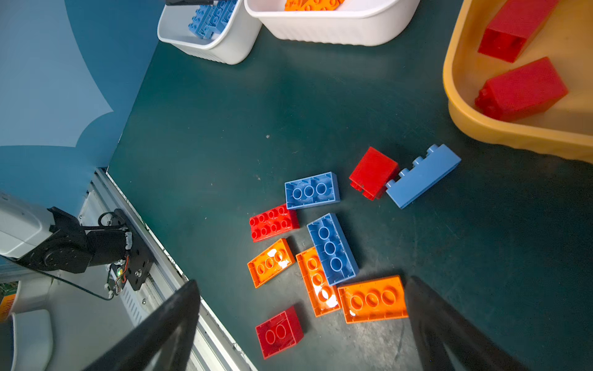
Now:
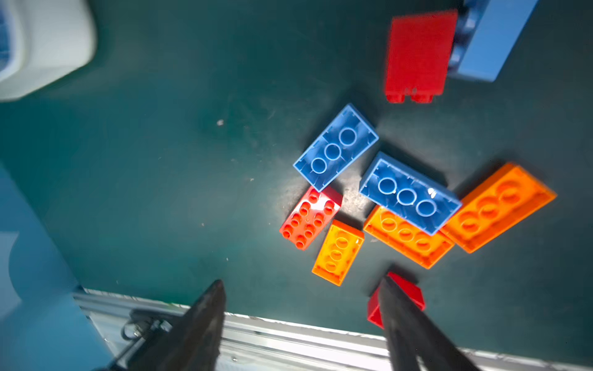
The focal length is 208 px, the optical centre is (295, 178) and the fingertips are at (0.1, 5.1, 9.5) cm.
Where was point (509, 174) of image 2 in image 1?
[392, 281]
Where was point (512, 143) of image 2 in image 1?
[408, 266]
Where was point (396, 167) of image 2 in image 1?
[334, 224]
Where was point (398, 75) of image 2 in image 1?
[359, 173]
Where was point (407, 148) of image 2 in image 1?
[353, 225]
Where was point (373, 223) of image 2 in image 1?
[304, 257]
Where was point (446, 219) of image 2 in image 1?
[342, 280]
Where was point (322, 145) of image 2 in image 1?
[306, 184]
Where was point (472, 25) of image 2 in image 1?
[401, 174]
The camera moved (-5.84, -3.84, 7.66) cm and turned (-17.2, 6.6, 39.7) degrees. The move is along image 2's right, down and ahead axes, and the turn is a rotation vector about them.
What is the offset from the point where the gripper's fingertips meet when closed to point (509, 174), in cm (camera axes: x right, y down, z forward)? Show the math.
In image 1: (392, 281)
Lens distortion: small
Without the rotation = (392, 281) rotated by (17.2, -6.6, -39.7) degrees = (381, 145)
Parallax in x = 381 - 509 = -128 px
Pixels from centre = 381 - 295 = 86 px
Depth = (focal length * move right - pixels from centre * move ahead) / parallax = (208 * (-5.84) - 86 * 7.66) / (-128) = (-1214.72 - 658.76) / (-128) = -1873.48 / (-128) = 14.6 cm
Right of the camera = (x - centre x) * depth / focal length = (509 - 295) * 14.6 / 208 = 15.0 cm
Down from the camera = (y - centre y) * depth / focal length = (174 - 178) * 14.6 / 208 = -0.3 cm
From the fingertips = (right, down, depth) - fingertips = (15.0, -0.3, 14.6) - (0.1, 5.1, 9.5) = (14.9, -5.4, 5.1) cm
Between the fingers? no
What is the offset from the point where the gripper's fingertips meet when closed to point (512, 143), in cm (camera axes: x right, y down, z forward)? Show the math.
In image 1: (408, 266)
Lens distortion: small
Without the rotation = (408, 266) rotated by (17.2, -6.6, -39.7) degrees = (385, 125)
Parallax in x = 385 - 512 = -127 px
Pixels from centre = 385 - 295 = 90 px
Depth = (focal length * move right - pixels from centre * move ahead) / parallax = (208 * (-5.84) - 90 * 7.66) / (-127) = (-1214.72 - 689.4) / (-127) = -1904.12 / (-127) = 15.0 cm
Right of the camera: about 15.7 cm
Down from the camera: about -2.3 cm
From the fingertips = (right, down, depth) - fingertips = (15.7, -2.3, 15.0) - (0.1, 5.1, 9.5) = (15.6, -7.4, 5.5) cm
Between the fingers? no
